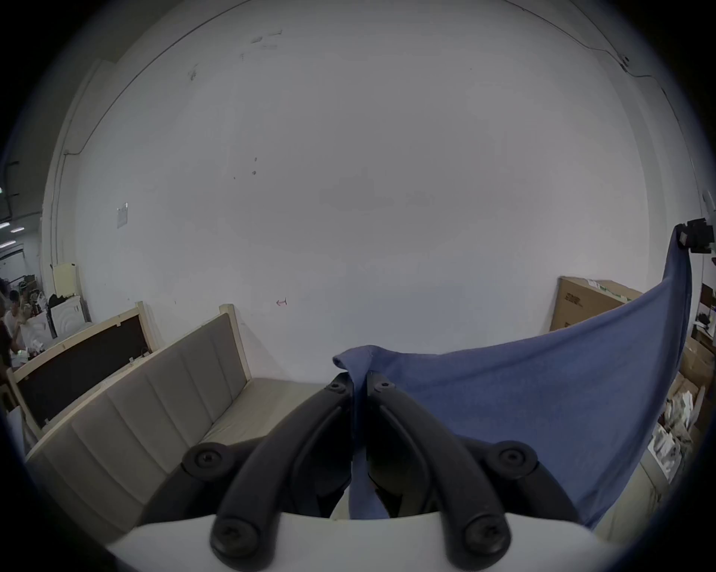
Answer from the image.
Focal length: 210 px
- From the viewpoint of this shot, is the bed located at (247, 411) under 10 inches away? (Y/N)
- N.
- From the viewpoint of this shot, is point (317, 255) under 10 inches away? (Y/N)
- N.
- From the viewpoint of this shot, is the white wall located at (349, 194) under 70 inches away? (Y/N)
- Y.
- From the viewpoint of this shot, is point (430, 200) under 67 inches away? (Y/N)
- Y.
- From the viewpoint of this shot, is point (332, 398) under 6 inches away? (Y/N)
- Y.
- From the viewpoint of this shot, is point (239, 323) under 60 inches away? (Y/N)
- Y.
